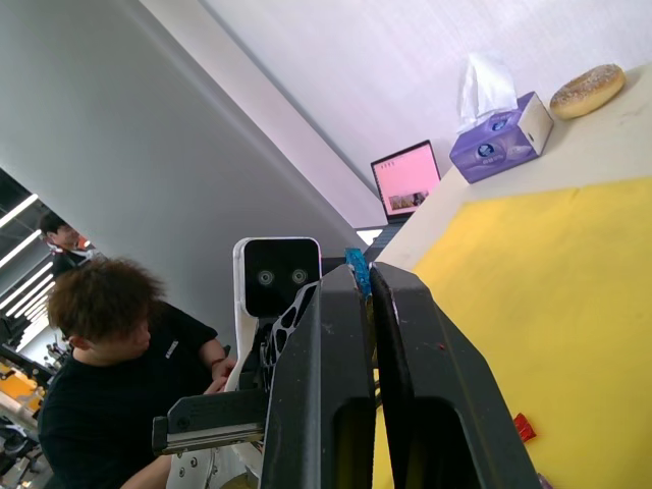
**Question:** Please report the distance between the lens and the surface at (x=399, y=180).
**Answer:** Roughly 131.1 centimeters from the viewpoint.

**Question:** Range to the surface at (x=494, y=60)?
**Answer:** 59.5 centimeters, roughly.

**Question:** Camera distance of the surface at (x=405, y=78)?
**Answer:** 108.0 centimeters.

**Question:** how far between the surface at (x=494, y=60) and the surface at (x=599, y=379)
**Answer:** That's roughly 49.7 centimeters.

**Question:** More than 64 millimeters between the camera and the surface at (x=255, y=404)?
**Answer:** Yep

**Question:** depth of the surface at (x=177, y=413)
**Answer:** Roughly 14.0 centimeters.

